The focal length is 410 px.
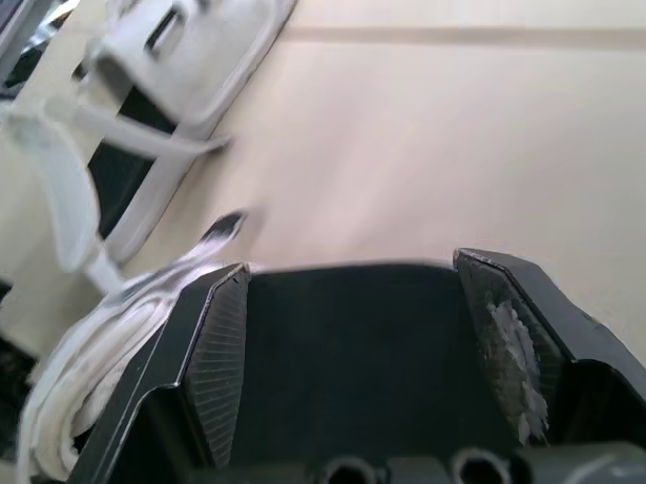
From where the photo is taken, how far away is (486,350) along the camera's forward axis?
0.081 metres

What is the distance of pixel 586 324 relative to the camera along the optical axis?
0.063 meters

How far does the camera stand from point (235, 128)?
0.267 m

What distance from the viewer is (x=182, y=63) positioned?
24.2cm

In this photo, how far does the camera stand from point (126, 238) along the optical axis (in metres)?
0.261

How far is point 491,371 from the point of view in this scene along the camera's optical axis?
0.079m

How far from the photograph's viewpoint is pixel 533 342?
6.5cm

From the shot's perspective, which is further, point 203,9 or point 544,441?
point 203,9

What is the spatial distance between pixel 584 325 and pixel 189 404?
0.061 meters

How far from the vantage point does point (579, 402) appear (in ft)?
0.196

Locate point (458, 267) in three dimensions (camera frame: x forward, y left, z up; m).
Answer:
(0.096, -0.032, -0.006)

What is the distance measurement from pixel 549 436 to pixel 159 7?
27.5 cm

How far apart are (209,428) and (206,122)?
23.4 centimetres

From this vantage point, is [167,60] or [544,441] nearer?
[544,441]

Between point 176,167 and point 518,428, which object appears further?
point 176,167

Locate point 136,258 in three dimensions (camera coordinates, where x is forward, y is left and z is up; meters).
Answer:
(0.267, 0.121, -0.011)

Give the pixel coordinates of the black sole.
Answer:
(350, 335)

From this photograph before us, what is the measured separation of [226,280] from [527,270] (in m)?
0.058
